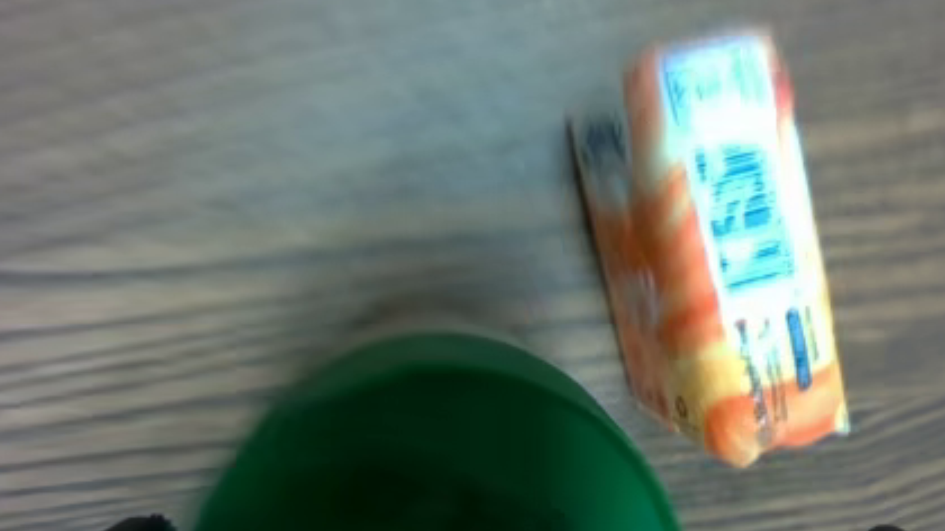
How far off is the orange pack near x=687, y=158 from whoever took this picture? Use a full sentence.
From where the picture was taken, the orange pack near x=687, y=158 is about 126 millimeters away.

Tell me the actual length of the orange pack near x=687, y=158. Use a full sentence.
In real life, the orange pack near x=687, y=158 is about 75 millimeters long.

